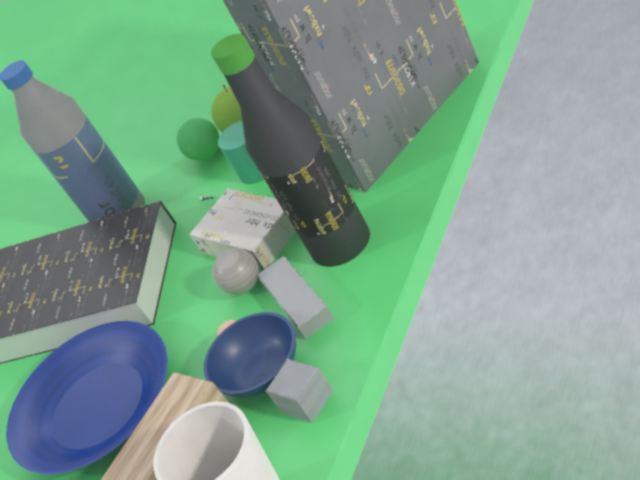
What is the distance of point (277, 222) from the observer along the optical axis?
0.97 m

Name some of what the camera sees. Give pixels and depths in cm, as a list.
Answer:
- ball (197, 139): 111.6 cm
- block (300, 390): 80.7 cm

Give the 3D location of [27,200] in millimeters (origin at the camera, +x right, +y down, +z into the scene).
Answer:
(-352, -47, 1246)

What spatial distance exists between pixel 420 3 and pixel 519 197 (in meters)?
0.90

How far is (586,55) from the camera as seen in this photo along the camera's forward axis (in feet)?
6.65

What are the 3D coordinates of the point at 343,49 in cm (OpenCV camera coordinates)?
(2.1, -17.0, 92.7)

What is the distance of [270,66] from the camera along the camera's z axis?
3.052 ft

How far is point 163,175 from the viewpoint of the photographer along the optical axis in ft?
3.81

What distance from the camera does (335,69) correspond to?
0.93m

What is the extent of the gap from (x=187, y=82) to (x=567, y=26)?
1.09 metres

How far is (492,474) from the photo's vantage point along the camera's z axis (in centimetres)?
146.1

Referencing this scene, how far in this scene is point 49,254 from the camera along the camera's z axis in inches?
42.55

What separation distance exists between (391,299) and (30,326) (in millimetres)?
365

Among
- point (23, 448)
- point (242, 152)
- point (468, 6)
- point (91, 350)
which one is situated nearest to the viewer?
point (23, 448)

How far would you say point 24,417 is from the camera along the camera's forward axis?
0.94m

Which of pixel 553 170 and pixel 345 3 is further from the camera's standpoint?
pixel 553 170

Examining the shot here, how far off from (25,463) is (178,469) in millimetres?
212

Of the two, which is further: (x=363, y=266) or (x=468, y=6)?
(x=468, y=6)
